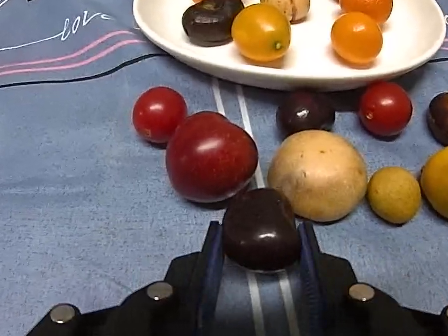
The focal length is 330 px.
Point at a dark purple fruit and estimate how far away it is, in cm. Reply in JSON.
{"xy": [260, 230], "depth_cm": 10.8}
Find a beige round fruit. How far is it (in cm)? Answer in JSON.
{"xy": [318, 175], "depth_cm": 13.2}
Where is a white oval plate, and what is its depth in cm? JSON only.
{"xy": [164, 24], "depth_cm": 23.4}
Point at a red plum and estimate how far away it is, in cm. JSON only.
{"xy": [212, 156], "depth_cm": 13.1}
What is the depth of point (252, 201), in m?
0.119
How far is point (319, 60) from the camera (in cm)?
21.8
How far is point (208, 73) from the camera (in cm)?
18.8
